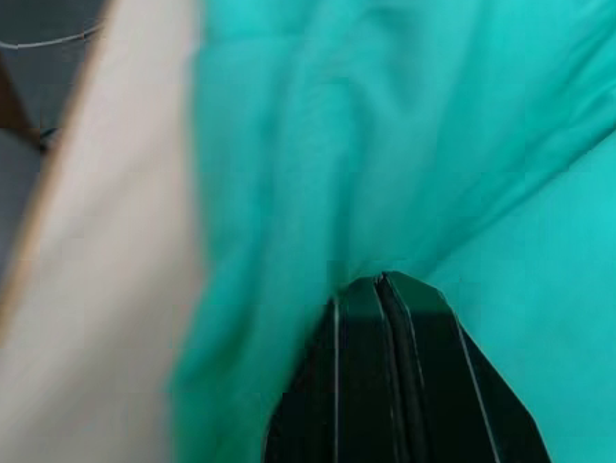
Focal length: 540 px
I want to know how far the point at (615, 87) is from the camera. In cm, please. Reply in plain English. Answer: Along the camera's viewing axis, the point at (615, 87) is 11.2 centimeters out.
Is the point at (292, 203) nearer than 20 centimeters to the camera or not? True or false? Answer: True
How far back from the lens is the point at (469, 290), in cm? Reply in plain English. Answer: From the lens, the point at (469, 290) is about 9.3 centimeters away.
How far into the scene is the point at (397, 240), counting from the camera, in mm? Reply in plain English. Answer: The depth of the point at (397, 240) is 97 millimeters.
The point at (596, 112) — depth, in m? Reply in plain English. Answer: In camera coordinates, the point at (596, 112) has a depth of 0.110 meters.
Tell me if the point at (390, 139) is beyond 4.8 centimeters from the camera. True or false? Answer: True
